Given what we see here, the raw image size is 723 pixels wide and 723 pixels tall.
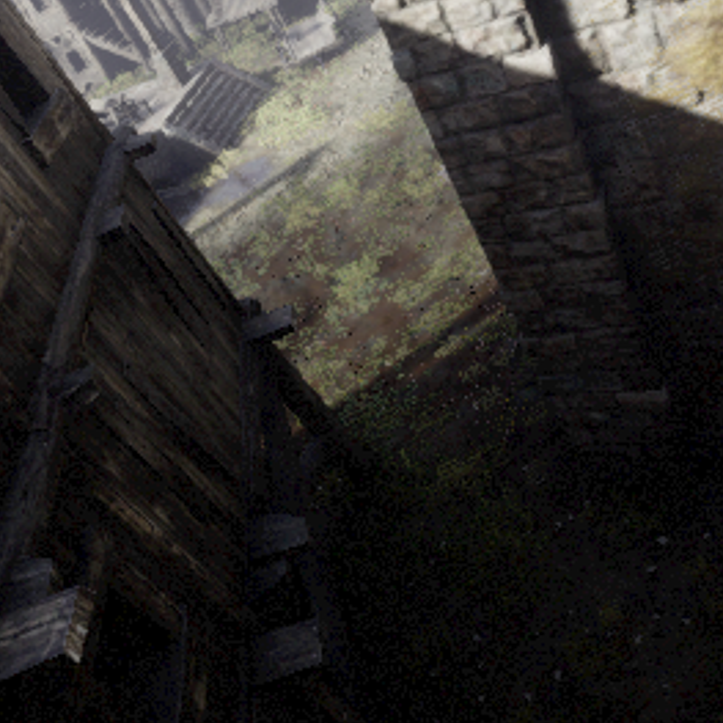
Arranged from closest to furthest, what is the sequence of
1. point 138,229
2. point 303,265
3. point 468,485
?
point 138,229
point 468,485
point 303,265

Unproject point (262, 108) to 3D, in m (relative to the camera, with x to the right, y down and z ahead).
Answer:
(-3.10, -7.82, 26.61)

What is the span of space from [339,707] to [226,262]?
1423cm

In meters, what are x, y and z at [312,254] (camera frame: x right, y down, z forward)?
(-1.20, -2.53, 20.31)

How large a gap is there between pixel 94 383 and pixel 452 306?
1101 cm

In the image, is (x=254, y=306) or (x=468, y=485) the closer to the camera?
(x=254, y=306)

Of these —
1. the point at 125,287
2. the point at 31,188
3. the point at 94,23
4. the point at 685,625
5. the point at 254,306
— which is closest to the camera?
the point at 31,188

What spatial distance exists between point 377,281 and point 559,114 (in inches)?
440

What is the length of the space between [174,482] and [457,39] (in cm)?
452

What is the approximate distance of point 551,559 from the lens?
11.2m

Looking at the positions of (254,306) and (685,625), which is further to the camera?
(254,306)

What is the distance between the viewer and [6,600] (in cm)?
496

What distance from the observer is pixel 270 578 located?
314 inches

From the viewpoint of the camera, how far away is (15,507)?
5456 mm

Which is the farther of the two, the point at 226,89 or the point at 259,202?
the point at 226,89

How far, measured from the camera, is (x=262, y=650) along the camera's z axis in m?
7.49

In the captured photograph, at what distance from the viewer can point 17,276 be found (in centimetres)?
668

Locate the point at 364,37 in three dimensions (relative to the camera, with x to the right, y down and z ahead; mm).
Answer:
(26, -10561, 28085)

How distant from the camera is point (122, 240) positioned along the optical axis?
8.65m

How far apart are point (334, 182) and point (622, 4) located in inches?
576

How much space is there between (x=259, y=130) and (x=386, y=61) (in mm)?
4278

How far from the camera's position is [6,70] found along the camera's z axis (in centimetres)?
812

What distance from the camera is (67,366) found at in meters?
6.53
